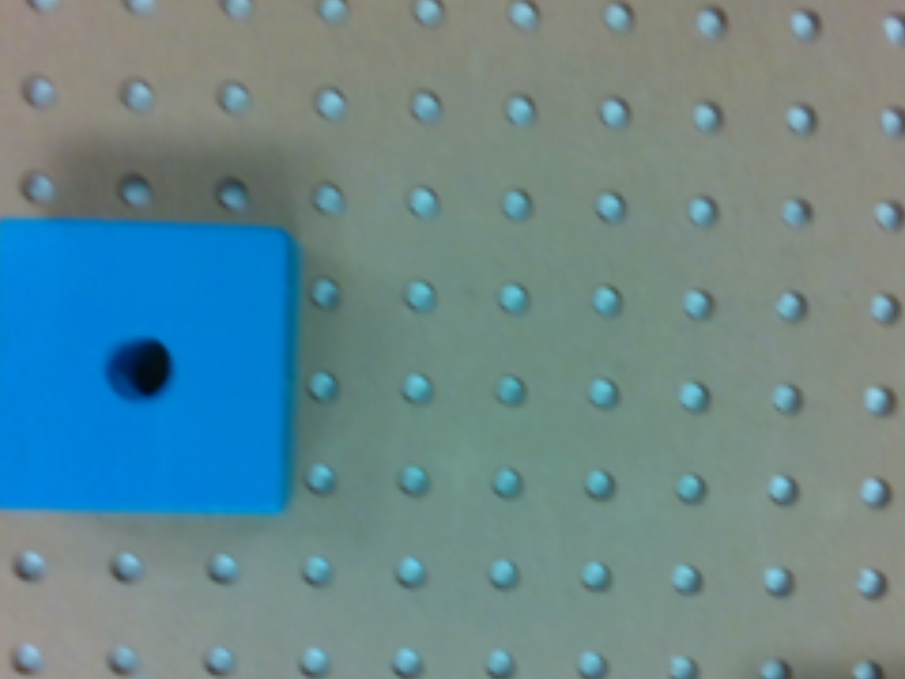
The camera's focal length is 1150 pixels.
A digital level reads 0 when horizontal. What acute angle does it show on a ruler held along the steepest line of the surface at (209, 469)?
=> 1 degree
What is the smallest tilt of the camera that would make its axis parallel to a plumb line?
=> 3 degrees
